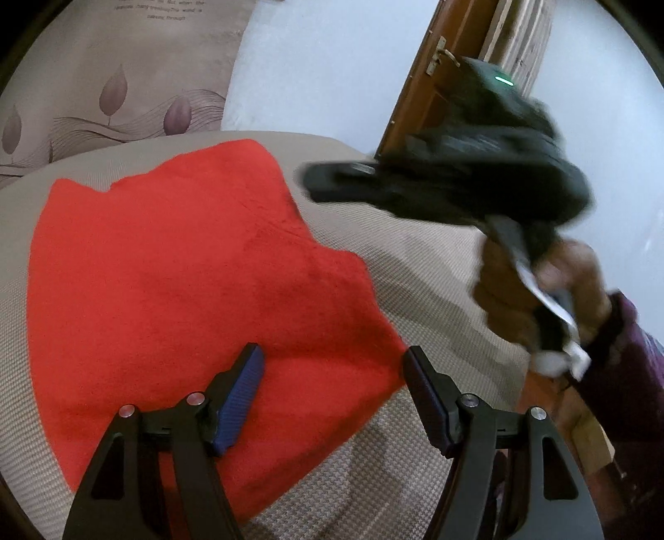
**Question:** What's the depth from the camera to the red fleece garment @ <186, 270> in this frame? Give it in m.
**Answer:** 0.111

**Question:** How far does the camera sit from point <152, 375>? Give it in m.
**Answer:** 0.078

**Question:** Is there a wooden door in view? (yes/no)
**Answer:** Yes.

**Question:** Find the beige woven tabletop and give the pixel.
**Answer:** <414, 266>

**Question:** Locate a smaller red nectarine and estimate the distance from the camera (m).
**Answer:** Not in view.

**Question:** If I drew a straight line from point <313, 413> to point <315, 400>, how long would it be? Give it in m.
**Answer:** 0.007

